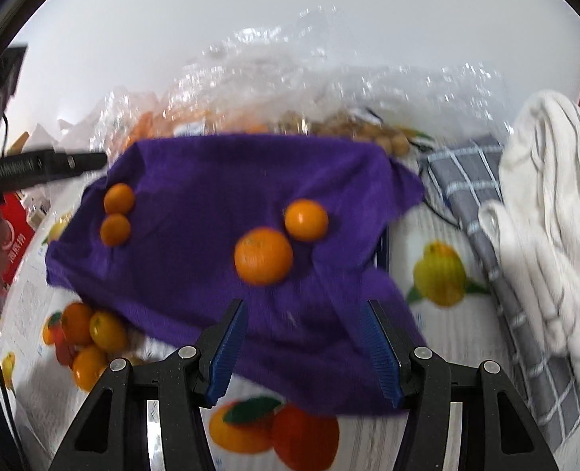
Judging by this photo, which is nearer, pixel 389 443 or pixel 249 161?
pixel 389 443

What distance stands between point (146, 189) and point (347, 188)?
234mm

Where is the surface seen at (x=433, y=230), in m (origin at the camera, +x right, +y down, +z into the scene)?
(0.131, -0.006, 0.199)

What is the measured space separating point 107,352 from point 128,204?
0.160m

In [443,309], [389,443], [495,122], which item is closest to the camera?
[389,443]

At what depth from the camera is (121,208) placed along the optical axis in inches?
8.83

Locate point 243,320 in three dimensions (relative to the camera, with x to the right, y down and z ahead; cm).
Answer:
(-2.1, 3.7, 10.3)

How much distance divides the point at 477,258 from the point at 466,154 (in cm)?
11.0

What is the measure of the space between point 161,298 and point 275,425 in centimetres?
12.8

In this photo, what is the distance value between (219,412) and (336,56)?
0.335 metres

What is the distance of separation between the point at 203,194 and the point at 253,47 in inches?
7.68

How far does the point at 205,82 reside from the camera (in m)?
0.273

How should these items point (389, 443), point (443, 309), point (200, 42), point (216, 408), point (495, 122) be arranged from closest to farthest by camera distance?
point (389, 443), point (216, 408), point (443, 309), point (495, 122), point (200, 42)

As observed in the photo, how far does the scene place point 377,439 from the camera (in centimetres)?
10.6

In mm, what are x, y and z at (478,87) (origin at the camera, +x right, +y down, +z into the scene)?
(184, -151, 157)

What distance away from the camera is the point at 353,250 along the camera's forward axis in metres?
0.174

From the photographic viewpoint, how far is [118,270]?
0.634 ft

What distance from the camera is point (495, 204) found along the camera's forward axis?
0.144 metres

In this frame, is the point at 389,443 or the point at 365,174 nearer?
the point at 389,443

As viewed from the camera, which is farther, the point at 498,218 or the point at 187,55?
the point at 187,55

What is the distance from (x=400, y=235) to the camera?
0.198m

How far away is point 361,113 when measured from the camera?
250 mm

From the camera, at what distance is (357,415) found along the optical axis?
0.117 metres
